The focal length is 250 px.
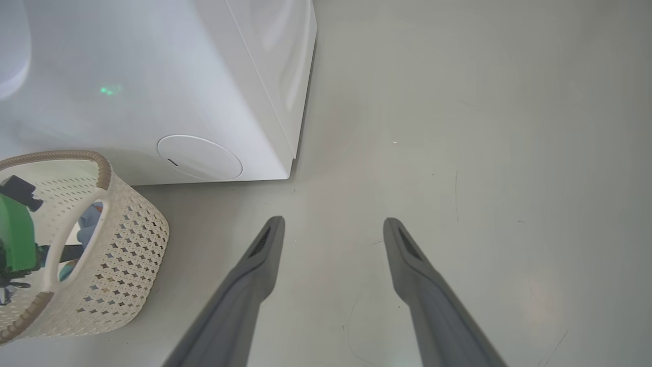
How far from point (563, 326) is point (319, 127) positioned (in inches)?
15.62

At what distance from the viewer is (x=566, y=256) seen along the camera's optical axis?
0.262 m

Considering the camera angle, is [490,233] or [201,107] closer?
[201,107]

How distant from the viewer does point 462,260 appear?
281mm

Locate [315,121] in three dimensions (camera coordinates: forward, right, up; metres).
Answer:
(0.446, -0.018, 0.111)

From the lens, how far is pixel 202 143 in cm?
30.4

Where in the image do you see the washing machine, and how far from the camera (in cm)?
(153,77), 22.0 cm

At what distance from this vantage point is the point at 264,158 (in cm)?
32.4

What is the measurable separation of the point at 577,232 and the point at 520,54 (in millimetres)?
341

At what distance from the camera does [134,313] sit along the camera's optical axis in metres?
0.315

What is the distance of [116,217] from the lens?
0.283 meters

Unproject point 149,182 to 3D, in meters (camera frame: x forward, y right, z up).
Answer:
(0.403, -0.289, 0.002)

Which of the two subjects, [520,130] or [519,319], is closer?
[519,319]

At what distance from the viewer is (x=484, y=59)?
44.6 cm

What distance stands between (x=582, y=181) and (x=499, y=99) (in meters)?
0.168

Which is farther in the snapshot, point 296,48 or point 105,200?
point 296,48

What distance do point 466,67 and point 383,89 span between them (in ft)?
0.509

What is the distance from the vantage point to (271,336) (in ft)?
0.920
